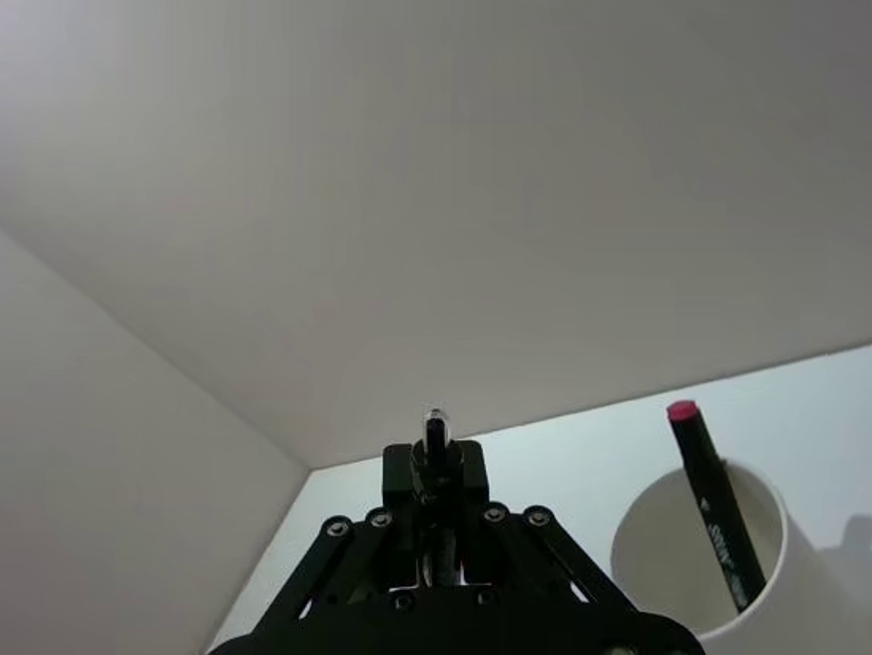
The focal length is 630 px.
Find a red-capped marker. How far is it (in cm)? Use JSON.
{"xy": [710, 503], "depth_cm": 27.7}
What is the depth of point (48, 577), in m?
0.724
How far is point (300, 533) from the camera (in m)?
0.844
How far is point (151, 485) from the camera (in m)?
0.815
